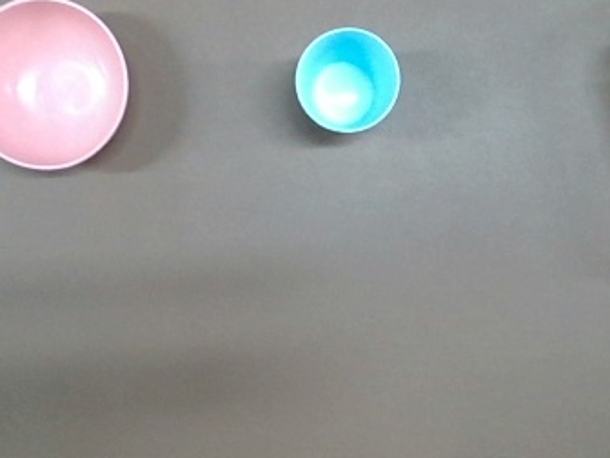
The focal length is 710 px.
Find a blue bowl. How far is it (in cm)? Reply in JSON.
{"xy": [349, 69], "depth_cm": 58.9}
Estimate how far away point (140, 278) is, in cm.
61.8
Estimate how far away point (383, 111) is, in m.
0.568
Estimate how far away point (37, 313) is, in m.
0.623
